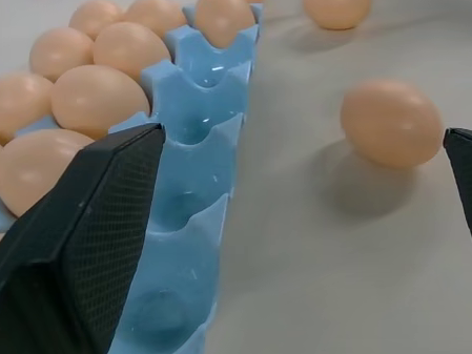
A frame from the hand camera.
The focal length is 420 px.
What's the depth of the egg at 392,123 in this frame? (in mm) 161 millimetres.
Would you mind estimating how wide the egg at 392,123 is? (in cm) 4.0 centimetres.
